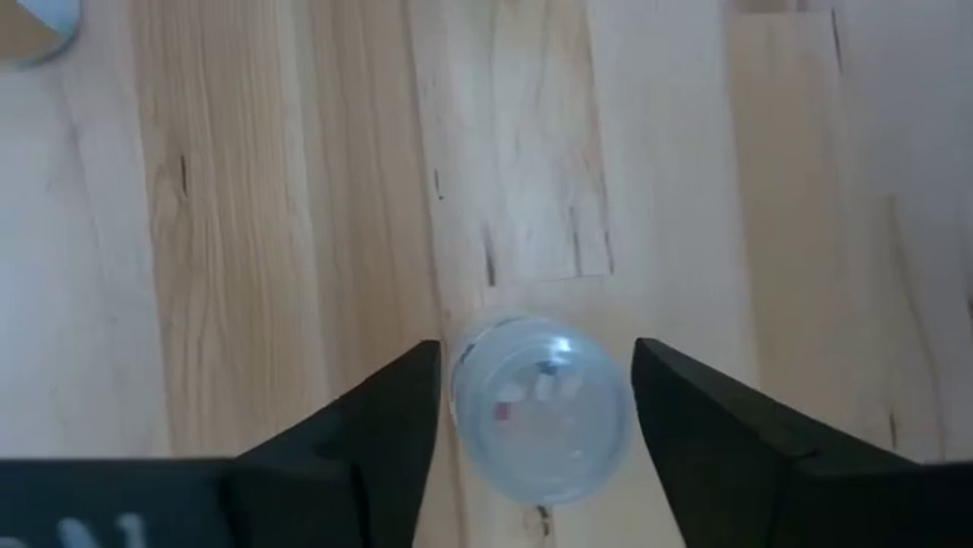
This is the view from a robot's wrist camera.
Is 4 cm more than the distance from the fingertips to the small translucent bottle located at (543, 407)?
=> yes
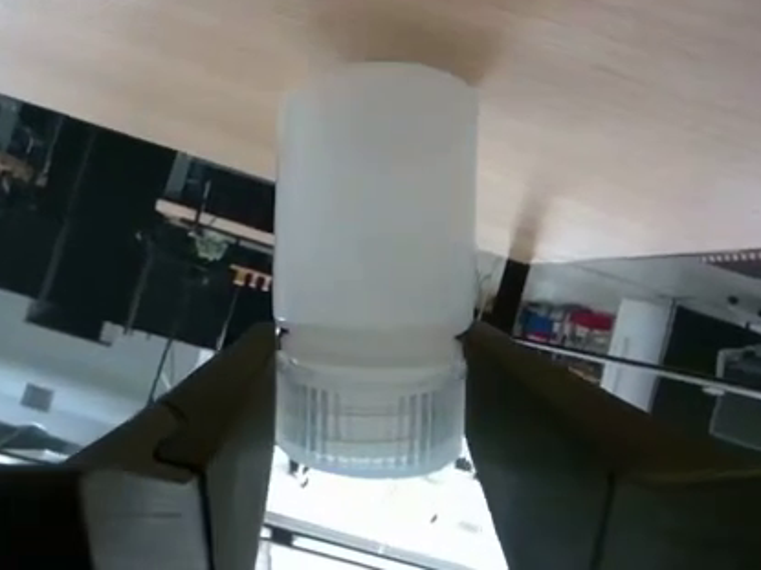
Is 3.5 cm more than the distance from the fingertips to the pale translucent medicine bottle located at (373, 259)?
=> yes
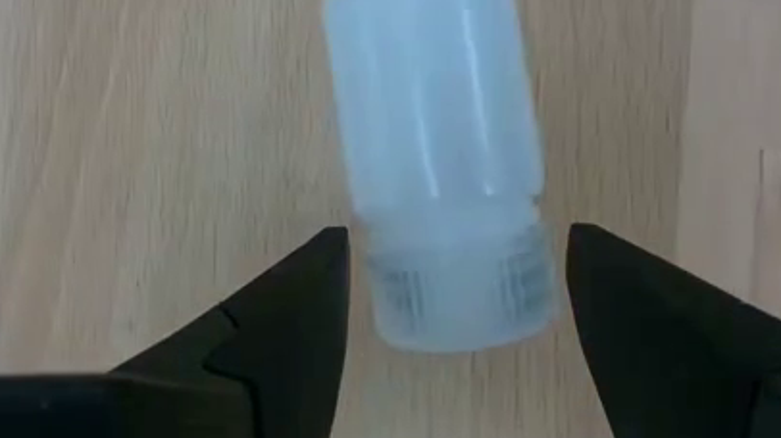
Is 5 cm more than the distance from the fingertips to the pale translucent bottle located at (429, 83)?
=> yes
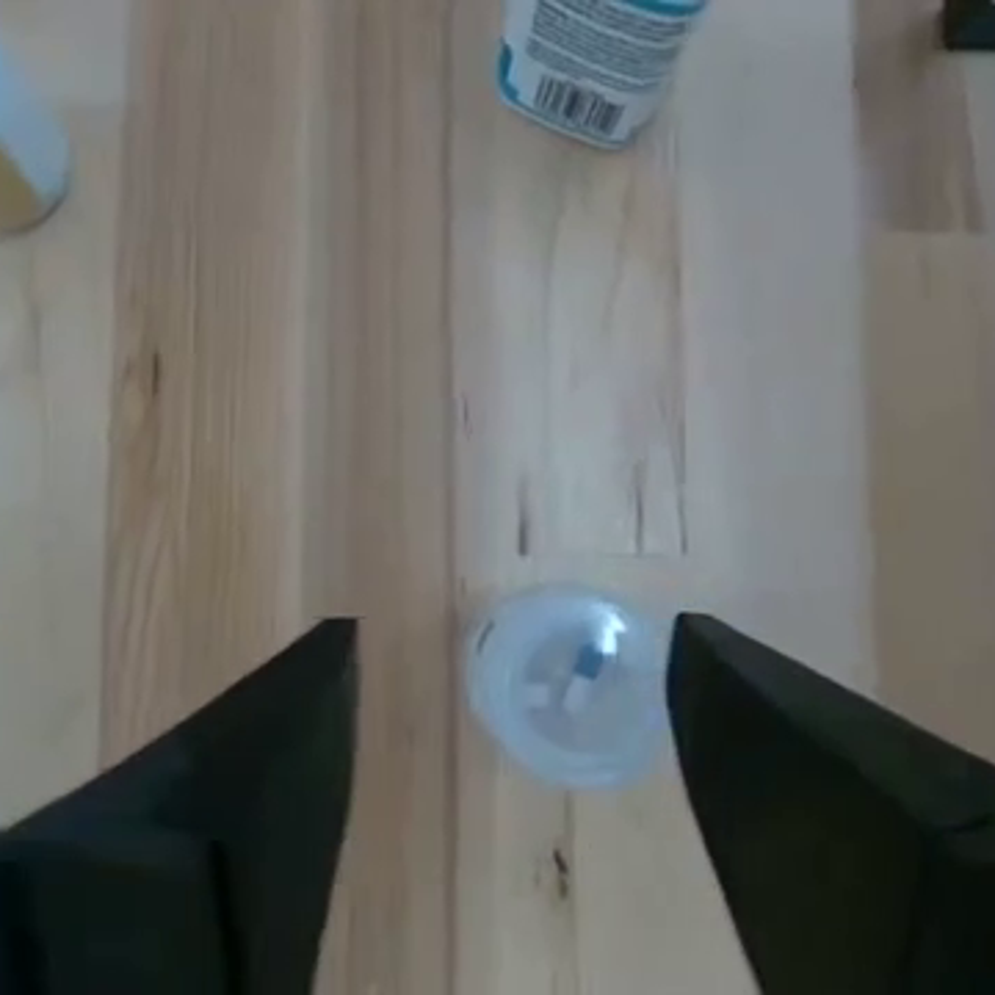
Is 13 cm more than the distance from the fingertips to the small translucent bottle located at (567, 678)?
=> yes
